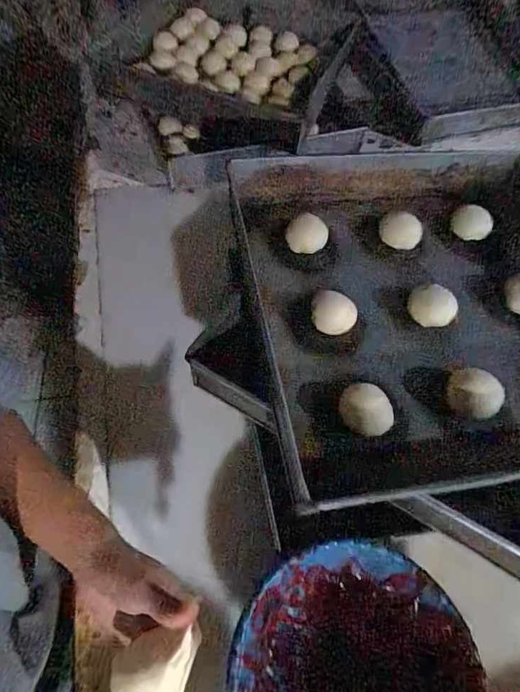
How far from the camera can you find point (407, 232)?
19.60 inches

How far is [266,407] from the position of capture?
39.9cm

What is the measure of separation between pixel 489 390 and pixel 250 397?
22.7 cm

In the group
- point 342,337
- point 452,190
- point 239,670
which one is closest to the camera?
point 239,670

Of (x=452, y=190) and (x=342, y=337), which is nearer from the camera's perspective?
(x=342, y=337)

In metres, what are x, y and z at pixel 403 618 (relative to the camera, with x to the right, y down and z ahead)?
(0.135, 0.256, 0.368)

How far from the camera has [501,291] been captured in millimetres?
474

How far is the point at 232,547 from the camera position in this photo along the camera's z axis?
44.0 cm

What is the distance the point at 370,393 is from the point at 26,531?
33.6 centimetres

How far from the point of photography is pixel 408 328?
0.469m

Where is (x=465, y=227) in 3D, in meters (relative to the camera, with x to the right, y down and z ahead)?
(0.261, -0.150, 0.511)

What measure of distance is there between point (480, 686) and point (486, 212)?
0.494m

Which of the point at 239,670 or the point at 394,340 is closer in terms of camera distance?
the point at 239,670

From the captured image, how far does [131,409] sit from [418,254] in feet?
1.366

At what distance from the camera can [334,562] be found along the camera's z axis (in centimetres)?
39.2

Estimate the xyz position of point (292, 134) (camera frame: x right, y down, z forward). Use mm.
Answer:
(36, -239, 462)

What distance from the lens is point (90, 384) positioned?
522 millimetres

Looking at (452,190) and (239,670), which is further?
(452,190)

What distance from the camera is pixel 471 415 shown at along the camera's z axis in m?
0.377

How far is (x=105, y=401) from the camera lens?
1.702ft

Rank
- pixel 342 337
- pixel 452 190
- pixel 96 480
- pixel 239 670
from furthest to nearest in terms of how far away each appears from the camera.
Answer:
pixel 452 190, pixel 96 480, pixel 342 337, pixel 239 670

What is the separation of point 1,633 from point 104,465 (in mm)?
191

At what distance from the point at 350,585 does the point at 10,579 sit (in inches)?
12.00
